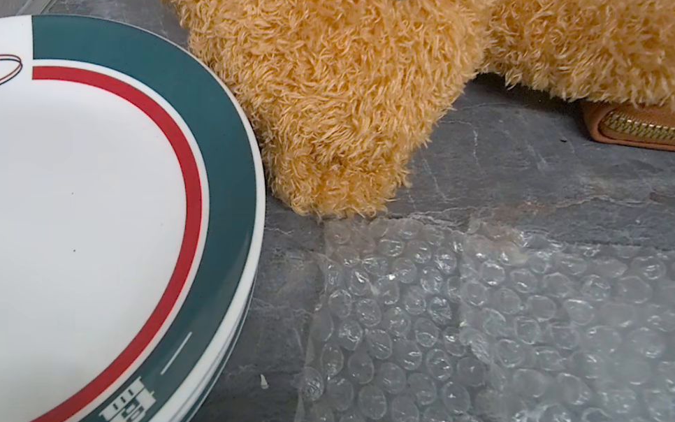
How much distance separates the camera from the teddy bear at (x=411, y=0)? [millimetres]
=> It's 169 mm away.
Find the depth of the bubble wrap at (x=592, y=399). [millimetres]
=> About 171 mm.
How far is point (x=269, y=312) from where the picture was taken? [millimetres]
=> Maybe 170 mm.
What distance separates point (x=125, y=297) from the camera? [millimetres]
=> It's 147 mm away.
Where along the depth axis is point (x=300, y=347), counting from the camera? [millimetres]
=> About 164 mm from the camera.
How far into the scene is point (x=338, y=104), counting from the camera? [millimetres]
=> About 169 mm from the camera.
Depth of point (x=607, y=84) from the viewer? [millimetres]
=> Close to 210 mm.
depth of point (x=154, y=243)
[millimetres]
=> Depth: 157 mm.
